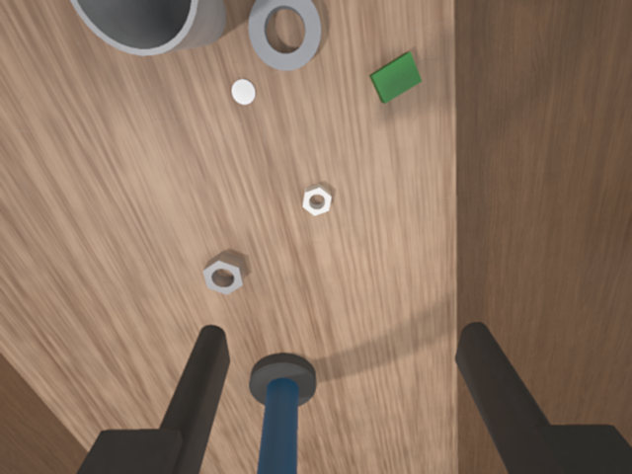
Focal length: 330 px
A string stretched from the coin at (243, 91) to the spot at pixel (149, 199) would measure 14.5cm.
A string stretched from the nut at (316, 207) to the block at (395, 77) would measure 13.6cm.
A string stretched from the spot at pixel (389, 35) to the spot at pixel (4, 111) would measure 34.3cm.
A string stretched from the spot at pixel (160, 276) to the spot at pixel (555, 373) would measure 202.8cm.
